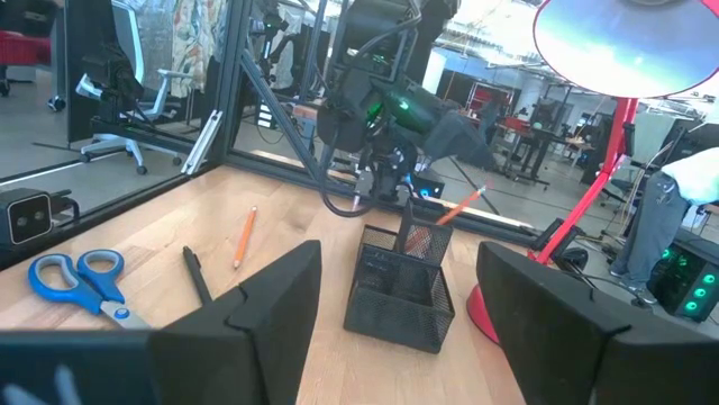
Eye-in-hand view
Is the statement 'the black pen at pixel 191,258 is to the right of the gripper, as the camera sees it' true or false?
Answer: false
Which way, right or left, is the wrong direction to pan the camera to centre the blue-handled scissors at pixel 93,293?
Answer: right
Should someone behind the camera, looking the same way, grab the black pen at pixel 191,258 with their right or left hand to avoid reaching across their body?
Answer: left
